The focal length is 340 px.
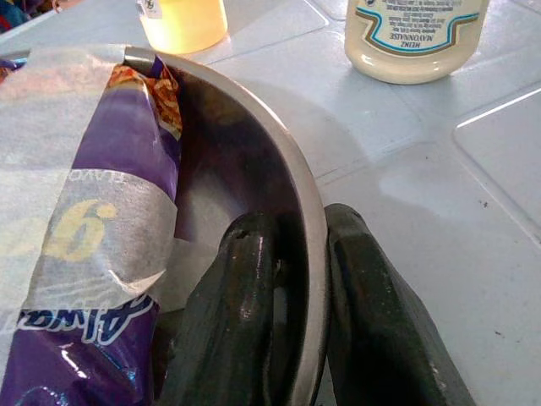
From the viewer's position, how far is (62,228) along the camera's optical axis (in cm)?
8.4

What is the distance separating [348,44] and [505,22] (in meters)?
0.086

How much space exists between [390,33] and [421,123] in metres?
0.045

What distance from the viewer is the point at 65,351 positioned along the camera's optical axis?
7.2 centimetres

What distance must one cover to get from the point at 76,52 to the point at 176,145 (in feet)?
0.169

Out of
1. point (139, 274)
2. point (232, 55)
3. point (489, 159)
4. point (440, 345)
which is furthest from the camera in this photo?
point (232, 55)

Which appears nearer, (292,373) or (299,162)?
(292,373)

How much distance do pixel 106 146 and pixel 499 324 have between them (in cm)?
12.0

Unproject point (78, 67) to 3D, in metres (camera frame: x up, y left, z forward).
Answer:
(0.046, 0.067, 0.119)

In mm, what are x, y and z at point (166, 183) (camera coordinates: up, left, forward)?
(5, 31, 102)

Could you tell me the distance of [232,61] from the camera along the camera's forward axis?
0.195 metres

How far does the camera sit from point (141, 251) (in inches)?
3.48

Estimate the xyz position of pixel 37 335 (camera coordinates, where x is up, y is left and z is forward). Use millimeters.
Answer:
(-29, 49, 73)

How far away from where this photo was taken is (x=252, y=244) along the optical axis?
70 millimetres

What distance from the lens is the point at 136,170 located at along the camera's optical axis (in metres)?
0.096

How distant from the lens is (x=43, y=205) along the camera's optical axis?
0.289 feet

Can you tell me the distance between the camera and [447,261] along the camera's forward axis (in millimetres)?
106

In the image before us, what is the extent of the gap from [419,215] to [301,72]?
9.9 cm

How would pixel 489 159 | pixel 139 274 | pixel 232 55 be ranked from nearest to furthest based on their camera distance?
pixel 139 274
pixel 489 159
pixel 232 55

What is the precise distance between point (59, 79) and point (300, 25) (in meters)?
0.144

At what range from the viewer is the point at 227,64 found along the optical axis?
193 millimetres
